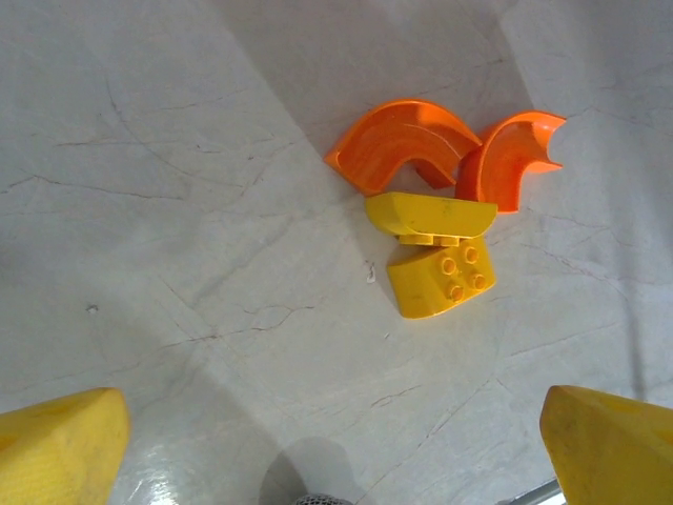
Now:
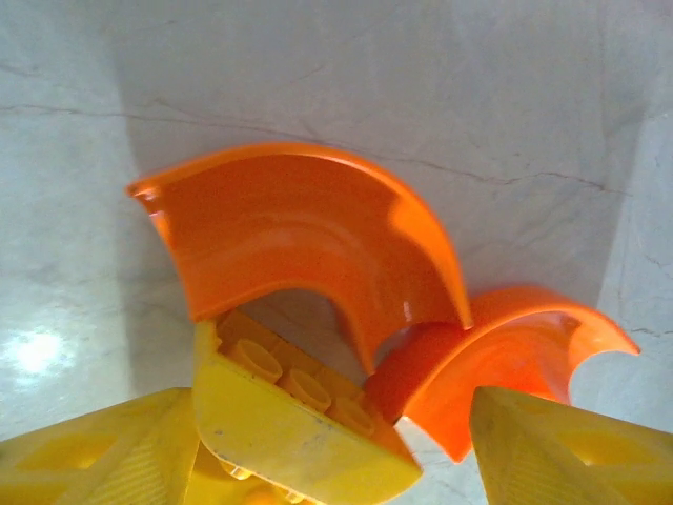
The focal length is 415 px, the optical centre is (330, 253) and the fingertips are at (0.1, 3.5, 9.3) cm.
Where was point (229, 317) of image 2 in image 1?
[385, 189]
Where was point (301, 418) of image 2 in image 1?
[439, 201]
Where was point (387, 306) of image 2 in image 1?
[446, 155]
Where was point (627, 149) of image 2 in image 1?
[500, 38]
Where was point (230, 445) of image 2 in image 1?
[420, 225]
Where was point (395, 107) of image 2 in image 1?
[396, 78]
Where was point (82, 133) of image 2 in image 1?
[296, 150]
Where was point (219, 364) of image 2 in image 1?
[398, 195]
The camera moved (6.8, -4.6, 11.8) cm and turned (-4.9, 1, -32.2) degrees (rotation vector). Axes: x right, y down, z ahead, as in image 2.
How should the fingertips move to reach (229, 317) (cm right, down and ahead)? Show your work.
In image 1: (385, 189)
Lens distortion: small
Corrected for the turn = (385, 189) rotated by (4.9, -1, 32.2) degrees = (414, 192)
Parallax in x = 414 - 229 = 185 px
Pixels from centre = 414 - 330 = 84 px
Depth = (focal length * move right - pixels from centre * move ahead) / parallax = (415 * 6.8 - 84 * 11.8) / 185 = (2822 - 991.2) / 185 = 1830.8 / 185 = 9.9 cm
Right of the camera = (x - centre x) * depth / focal length = (229 - 330) * 9.9 / 415 = -2.4 cm
Down from the camera = (y - centre y) * depth / focal length = (317 - 253) * 9.9 / 415 = 1.5 cm
Offset = (right, down, depth) - fingertips = (-2.4, 1.5, 9.9) - (0.1, 3.5, 9.3) = (-2.5, -2.0, 0.6) cm
Would the fingertips close on that exact spot? maybe
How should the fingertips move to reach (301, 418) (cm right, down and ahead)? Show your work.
In image 1: (439, 201)
Lens distortion: small
Corrected for the turn = (439, 201) rotated by (4.9, -1, 32.2) degrees = (453, 231)
Parallax in y = 231 - 418 = -187 px
Pixels from centre = 231 - 253 = -22 px
Depth = (focal length * move down - pixels from centre * move ahead) / parallax = (415 * (-4.6) - (-22) * 11.8) / (-187) = (-1909 - (-259.6)) / (-187) = -1649.4 / (-187) = 8.8 cm
Right of the camera = (x - centre x) * depth / focal length = (301 - 330) * 8.8 / 415 = -0.6 cm
Down from the camera = (y - centre y) * depth / focal length = (418 - 253) * 8.8 / 415 = 3.5 cm
Offset = (right, down, depth) - fingertips = (-0.6, 3.5, 8.8) - (0.1, 3.5, 9.3) = (-0.7, 0.0, -0.5) cm
Would the fingertips close on that exact spot? yes
